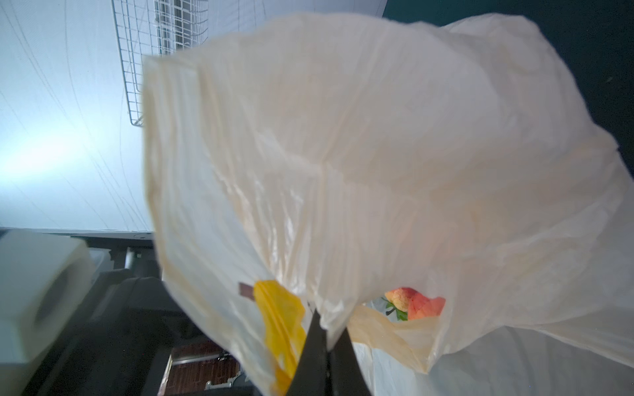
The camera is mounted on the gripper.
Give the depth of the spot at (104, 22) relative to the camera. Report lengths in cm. 43.3 centimeters
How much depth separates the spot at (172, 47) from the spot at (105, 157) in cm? 13.9 centimeters
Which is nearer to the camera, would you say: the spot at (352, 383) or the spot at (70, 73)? the spot at (352, 383)
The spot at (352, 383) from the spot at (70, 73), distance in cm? 73.7 centimeters
